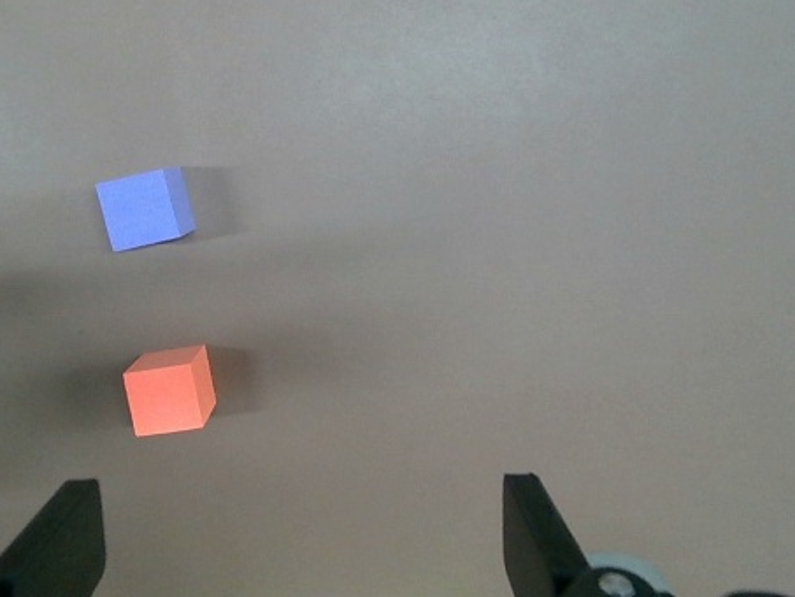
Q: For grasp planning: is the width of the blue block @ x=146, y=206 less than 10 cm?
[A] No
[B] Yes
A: [B] Yes
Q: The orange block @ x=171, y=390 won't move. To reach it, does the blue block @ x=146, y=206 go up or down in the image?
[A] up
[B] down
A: [B] down
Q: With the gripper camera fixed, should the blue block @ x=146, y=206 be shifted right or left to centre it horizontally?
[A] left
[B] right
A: [B] right
